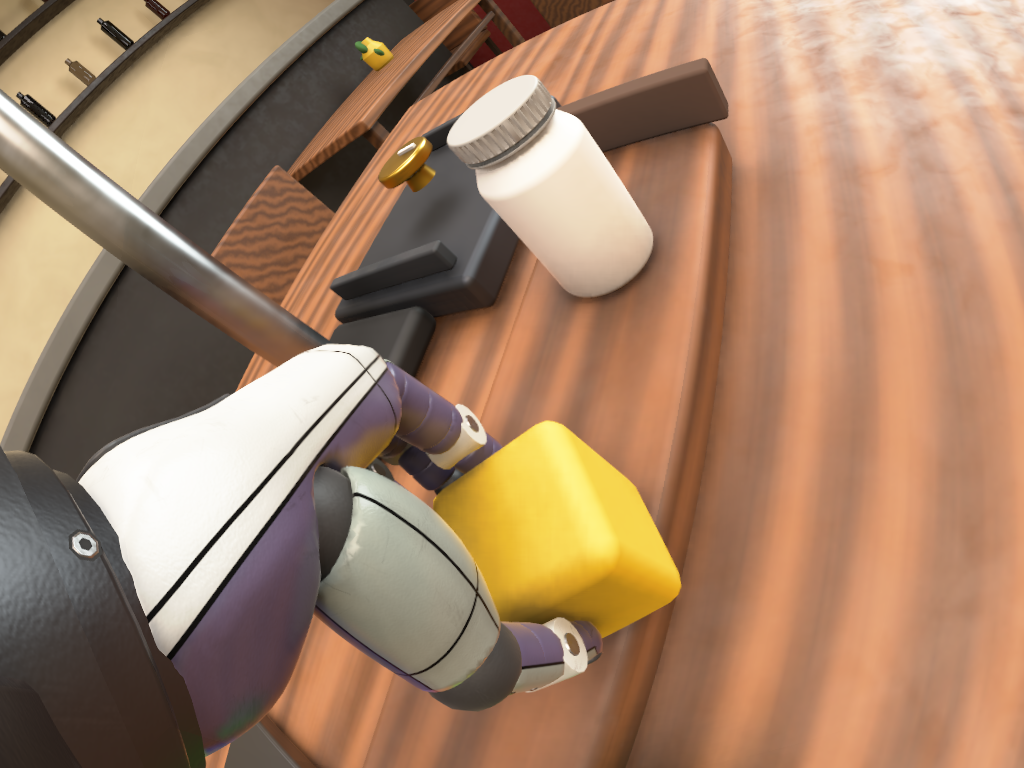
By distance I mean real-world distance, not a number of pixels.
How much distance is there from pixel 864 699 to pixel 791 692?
0.03 m

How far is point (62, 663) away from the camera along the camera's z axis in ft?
0.09

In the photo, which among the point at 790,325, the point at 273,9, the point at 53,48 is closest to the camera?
the point at 790,325

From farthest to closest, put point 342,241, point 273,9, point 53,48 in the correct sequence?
point 273,9 > point 53,48 > point 342,241

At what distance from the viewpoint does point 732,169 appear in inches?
12.09

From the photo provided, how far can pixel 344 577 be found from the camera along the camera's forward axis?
7.4 centimetres

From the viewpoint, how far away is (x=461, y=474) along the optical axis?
18.5 cm

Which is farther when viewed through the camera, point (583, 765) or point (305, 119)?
point (305, 119)

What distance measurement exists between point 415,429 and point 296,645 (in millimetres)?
86

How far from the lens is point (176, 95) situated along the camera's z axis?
2178mm

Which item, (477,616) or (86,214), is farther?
(86,214)

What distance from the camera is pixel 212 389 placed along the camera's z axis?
1.63m

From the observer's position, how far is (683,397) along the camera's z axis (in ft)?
0.68

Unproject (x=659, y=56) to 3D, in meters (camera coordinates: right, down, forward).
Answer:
(0.159, -0.354, 0.453)

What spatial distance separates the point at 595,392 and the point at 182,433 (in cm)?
19.2

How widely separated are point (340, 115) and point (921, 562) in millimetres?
2208

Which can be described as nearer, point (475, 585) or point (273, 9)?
point (475, 585)

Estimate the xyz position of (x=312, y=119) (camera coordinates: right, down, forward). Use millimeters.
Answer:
(-888, -1178, 1925)

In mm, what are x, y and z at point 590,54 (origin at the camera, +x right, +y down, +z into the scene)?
(102, -429, 559)

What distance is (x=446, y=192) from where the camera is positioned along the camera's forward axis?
47.0 cm

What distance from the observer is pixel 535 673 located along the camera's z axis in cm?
10.2

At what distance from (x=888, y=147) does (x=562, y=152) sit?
0.22 m

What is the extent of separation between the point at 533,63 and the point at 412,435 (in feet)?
2.37
